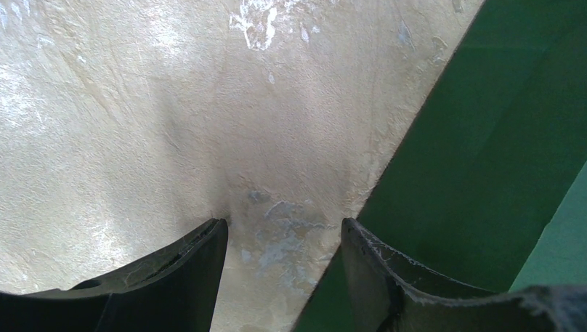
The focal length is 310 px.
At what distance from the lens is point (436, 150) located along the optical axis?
15.1 cm

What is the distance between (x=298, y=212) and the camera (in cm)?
16.5

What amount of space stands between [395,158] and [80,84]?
15.0 centimetres

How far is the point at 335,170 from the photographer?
0.165 m

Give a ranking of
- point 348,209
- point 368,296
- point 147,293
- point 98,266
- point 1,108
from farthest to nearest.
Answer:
point 348,209 > point 98,266 > point 1,108 > point 368,296 > point 147,293

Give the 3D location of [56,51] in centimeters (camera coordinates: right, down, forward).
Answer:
(-9.0, -4.4, 12.0)

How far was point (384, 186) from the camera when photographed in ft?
0.555

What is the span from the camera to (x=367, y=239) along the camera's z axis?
4.31 inches

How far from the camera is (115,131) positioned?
0.435 feet

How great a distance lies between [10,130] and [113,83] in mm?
42

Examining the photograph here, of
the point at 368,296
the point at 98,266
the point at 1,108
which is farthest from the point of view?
the point at 98,266

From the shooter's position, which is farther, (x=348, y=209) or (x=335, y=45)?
(x=348, y=209)

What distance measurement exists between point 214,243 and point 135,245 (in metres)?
0.050

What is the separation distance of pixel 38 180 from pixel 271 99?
104mm

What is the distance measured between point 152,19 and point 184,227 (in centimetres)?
9.1

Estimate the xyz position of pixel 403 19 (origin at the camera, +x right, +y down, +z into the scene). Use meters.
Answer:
(0.054, -0.072, 0.154)

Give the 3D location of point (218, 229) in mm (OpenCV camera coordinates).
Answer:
(-31, 26, 127)

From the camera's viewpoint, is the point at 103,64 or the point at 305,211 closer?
the point at 103,64

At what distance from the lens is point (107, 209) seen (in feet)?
0.458

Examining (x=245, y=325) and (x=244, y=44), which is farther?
(x=245, y=325)

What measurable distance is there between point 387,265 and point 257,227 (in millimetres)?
87

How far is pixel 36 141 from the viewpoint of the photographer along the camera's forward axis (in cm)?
12.6

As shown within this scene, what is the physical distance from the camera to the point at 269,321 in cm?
17.7
